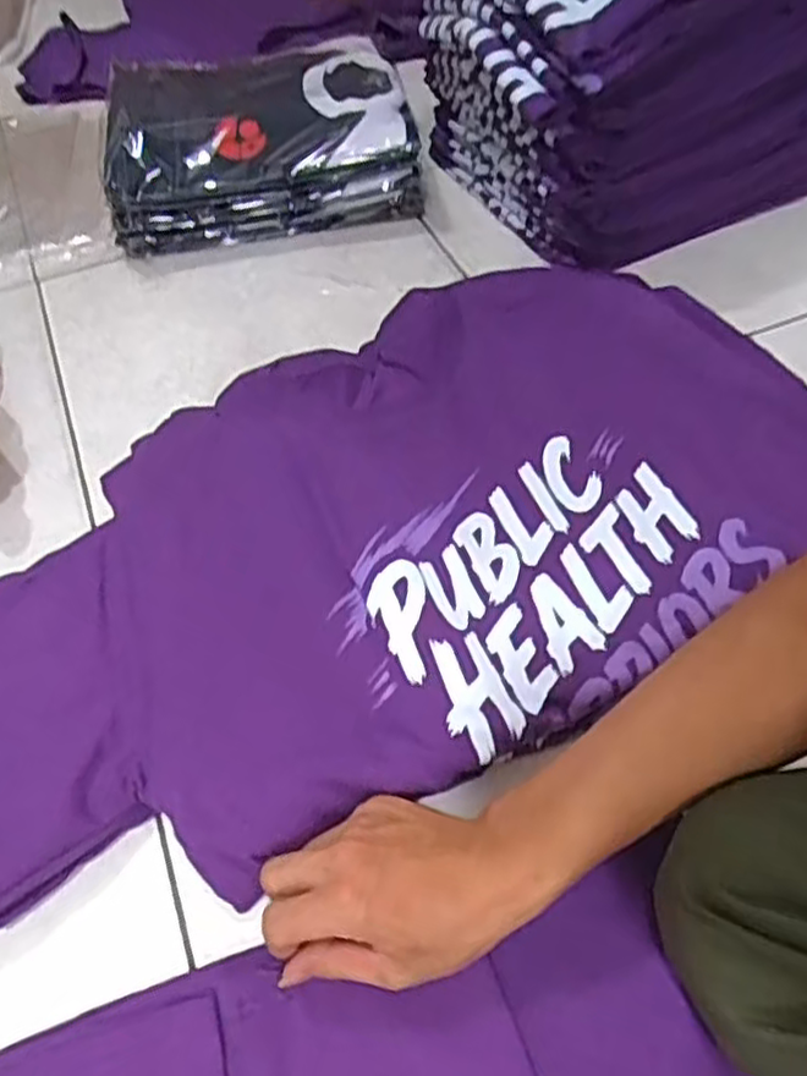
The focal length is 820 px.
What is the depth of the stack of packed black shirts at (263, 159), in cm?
90.6
